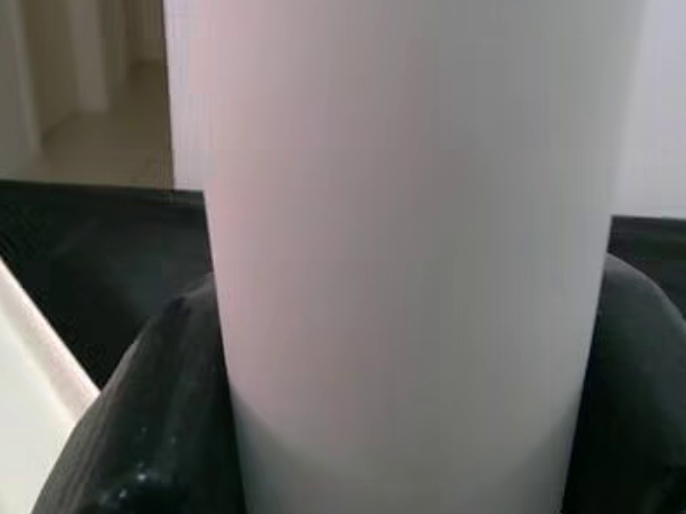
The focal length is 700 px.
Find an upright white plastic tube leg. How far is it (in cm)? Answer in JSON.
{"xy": [407, 165], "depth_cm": 5.3}
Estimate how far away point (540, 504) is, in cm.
6.7
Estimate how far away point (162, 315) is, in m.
0.070
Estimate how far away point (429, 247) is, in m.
0.054
